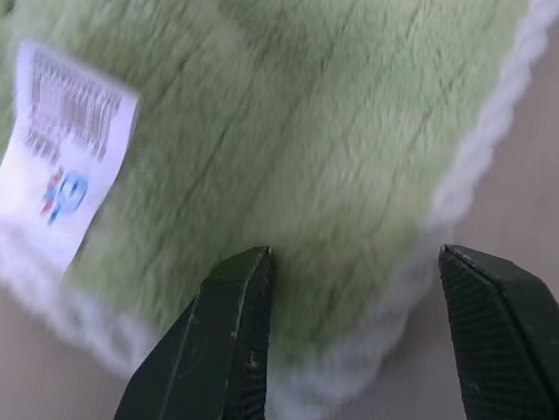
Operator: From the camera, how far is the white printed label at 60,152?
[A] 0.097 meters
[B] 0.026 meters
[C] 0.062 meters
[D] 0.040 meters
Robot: [A]
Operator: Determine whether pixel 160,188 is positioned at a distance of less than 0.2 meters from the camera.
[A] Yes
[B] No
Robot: [A]
